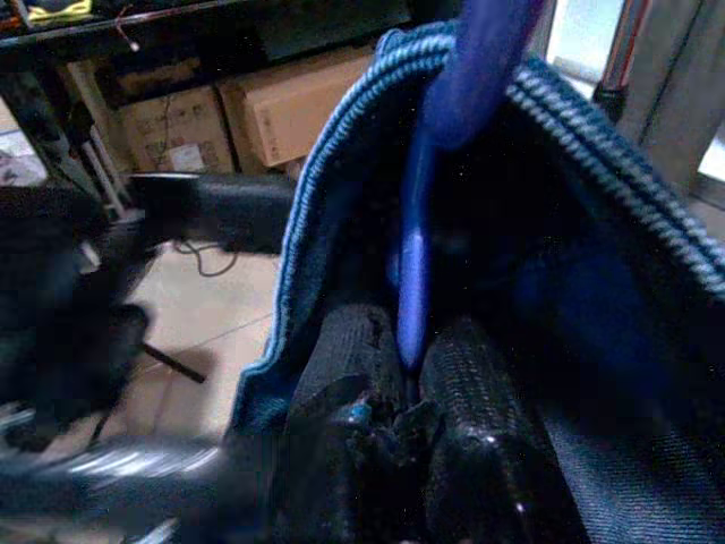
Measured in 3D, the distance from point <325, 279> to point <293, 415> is 1.4 inches.
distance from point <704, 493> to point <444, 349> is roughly 2.0 inches
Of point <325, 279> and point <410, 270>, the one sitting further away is point <325, 279>.
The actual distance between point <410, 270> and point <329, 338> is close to 0.7 inches.
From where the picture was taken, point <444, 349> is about 2.6 inches away.
